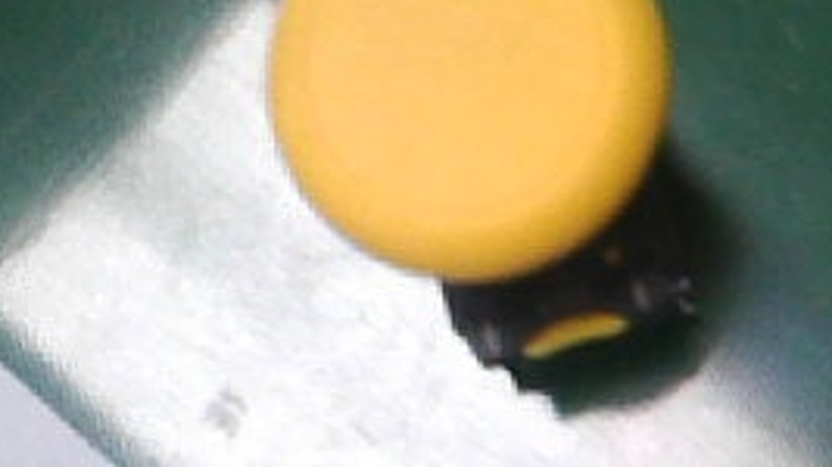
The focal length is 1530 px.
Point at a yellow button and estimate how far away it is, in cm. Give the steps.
Position in the image: (475, 54)
Opposite edges: (278, 19), (661, 128)
Span in pixels = √((661 - 278)² + (128 - 19)²) = 398 px
Physical span ≈ 3.9 cm
Distance from the camera = focal length · physical span / span in pixels = 1530 · 3.9 / 398 = 15.0 cm
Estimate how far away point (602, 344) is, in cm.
21.1
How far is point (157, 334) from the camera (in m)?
0.215
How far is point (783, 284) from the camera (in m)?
0.210
